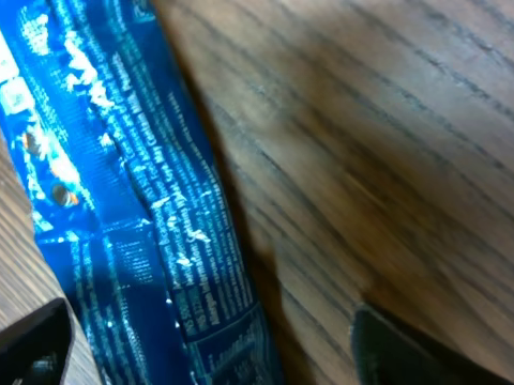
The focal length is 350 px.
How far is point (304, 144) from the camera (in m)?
0.091
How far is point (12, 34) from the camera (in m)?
0.080
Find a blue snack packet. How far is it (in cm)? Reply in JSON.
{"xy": [76, 74], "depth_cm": 7.9}
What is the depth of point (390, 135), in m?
0.085
